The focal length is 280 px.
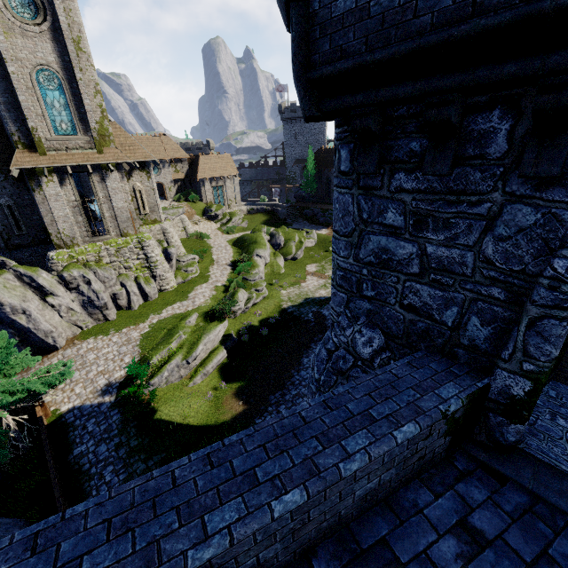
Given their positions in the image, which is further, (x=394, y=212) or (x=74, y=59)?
(x=74, y=59)

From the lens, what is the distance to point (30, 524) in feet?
39.7

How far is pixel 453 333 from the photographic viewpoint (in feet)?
13.7

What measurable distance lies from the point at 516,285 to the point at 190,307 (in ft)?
73.5

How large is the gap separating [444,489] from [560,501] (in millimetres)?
1278

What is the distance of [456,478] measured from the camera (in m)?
3.75

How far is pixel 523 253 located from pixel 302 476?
137 inches

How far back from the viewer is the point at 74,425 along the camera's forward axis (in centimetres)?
1470

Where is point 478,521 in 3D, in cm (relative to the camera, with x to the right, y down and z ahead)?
(227, 277, 331)

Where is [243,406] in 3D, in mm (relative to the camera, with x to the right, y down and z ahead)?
(-2379, 7191, 16734)

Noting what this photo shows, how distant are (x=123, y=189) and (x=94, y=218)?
4077 millimetres

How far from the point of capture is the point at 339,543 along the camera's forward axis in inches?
125

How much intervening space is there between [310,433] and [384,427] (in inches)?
34.5

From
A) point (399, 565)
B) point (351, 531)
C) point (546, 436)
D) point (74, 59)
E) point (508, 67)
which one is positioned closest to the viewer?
point (508, 67)

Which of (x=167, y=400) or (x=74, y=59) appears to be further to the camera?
(x=74, y=59)

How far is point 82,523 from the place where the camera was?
8.50 ft

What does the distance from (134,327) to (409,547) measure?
21.4 metres

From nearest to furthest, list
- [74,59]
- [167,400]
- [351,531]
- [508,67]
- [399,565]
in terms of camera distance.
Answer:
[508,67]
[399,565]
[351,531]
[167,400]
[74,59]

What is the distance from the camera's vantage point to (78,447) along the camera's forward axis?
13922mm

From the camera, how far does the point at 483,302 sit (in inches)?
148

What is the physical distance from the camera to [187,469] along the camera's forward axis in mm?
2992

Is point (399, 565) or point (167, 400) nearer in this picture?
point (399, 565)

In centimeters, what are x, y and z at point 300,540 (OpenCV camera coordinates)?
(17, 268, 297)
